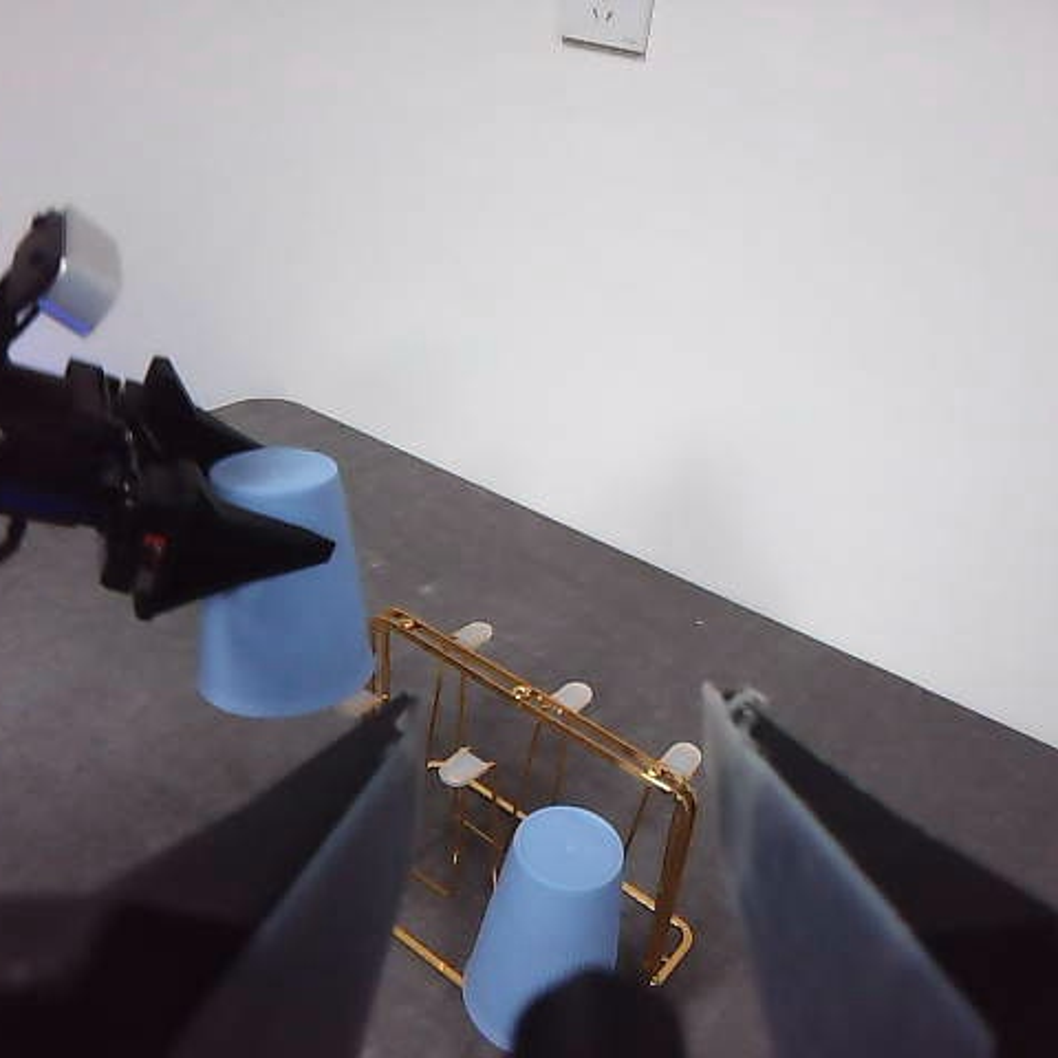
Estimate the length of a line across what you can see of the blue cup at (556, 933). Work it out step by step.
True size ≈ 6.9 cm
Endpoints: (487, 908), (615, 955)
Apparent size = √((615 - 487)² + (955 - 908)²) = 136 px
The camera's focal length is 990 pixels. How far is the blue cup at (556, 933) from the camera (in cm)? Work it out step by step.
Distance from the camera = focal length × true size / apparent size = 990 × 6.9 / 136 = 50.2 cm
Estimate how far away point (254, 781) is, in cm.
69.0
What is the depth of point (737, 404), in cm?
89.1
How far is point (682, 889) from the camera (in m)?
0.667
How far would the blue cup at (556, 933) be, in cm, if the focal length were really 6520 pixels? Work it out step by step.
Distance from the camera = focal length × true size / apparent size = 6520 × 6.9 / 136 = 330.8 cm
